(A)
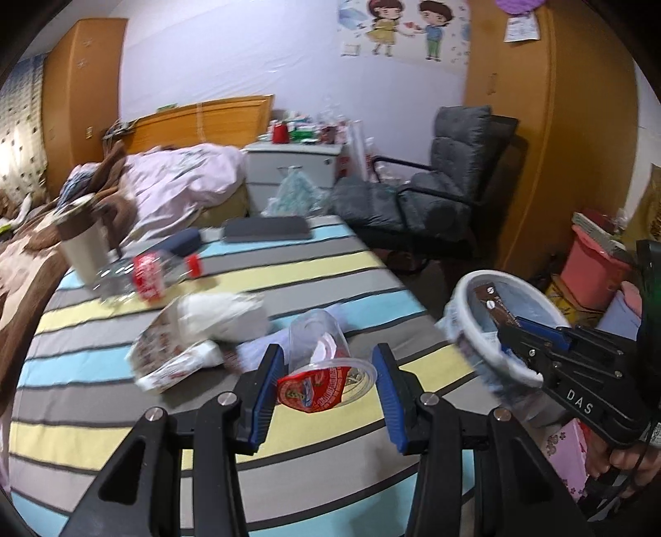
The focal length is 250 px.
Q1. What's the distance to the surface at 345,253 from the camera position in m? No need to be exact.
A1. 0.40 m

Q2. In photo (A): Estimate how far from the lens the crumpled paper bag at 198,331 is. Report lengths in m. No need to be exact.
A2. 0.21 m

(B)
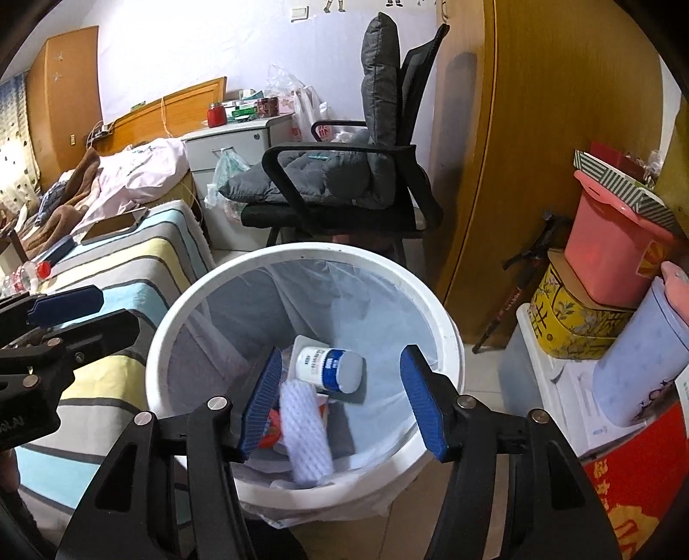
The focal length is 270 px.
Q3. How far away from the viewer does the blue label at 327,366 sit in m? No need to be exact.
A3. 0.25 m

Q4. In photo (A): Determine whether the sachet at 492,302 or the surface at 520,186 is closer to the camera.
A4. the sachet at 492,302

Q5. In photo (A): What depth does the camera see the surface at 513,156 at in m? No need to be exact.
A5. 0.57 m

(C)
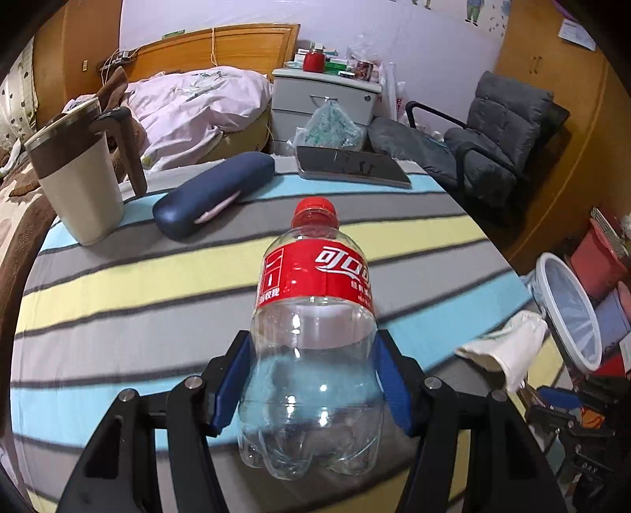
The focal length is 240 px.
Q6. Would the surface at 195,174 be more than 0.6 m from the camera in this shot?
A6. no

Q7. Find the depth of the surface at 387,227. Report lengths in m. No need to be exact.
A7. 0.24 m

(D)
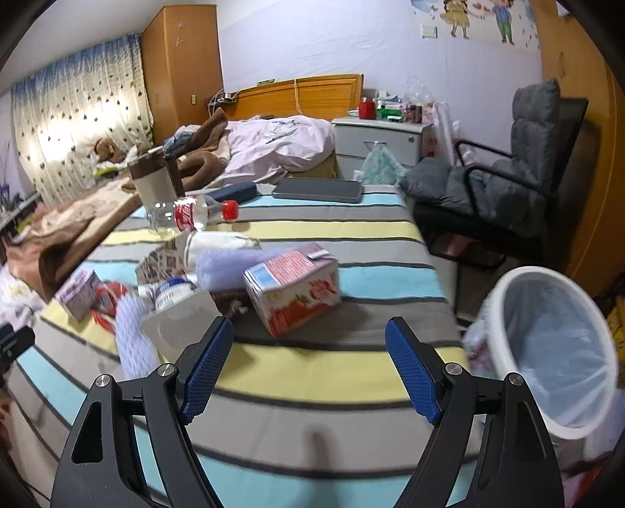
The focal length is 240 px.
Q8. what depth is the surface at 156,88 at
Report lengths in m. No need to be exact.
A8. 1.49 m

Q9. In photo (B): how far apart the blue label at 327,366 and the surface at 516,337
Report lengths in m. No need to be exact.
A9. 0.58 m

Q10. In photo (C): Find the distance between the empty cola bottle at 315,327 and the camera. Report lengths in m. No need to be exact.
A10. 0.09 m

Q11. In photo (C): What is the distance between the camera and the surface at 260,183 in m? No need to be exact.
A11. 0.24 m

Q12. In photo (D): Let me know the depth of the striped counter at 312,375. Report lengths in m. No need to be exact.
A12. 0.16 m

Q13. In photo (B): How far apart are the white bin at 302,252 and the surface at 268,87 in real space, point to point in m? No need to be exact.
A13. 1.11 m

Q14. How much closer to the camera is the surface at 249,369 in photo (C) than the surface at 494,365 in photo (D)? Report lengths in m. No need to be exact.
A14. 0.05 m

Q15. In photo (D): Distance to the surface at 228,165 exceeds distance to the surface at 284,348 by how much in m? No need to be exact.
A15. 0.62 m

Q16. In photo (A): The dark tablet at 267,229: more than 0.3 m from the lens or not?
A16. yes

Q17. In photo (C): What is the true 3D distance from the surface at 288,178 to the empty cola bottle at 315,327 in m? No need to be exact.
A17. 0.22 m

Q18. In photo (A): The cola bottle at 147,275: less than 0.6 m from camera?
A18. yes

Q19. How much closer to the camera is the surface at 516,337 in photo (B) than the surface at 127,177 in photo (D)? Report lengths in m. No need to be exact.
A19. 0.56 m

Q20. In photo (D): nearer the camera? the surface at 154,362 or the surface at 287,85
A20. the surface at 154,362

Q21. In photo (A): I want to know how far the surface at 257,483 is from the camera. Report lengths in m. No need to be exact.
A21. 0.14 m

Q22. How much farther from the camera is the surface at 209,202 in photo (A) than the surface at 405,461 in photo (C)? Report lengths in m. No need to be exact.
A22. 0.70 m

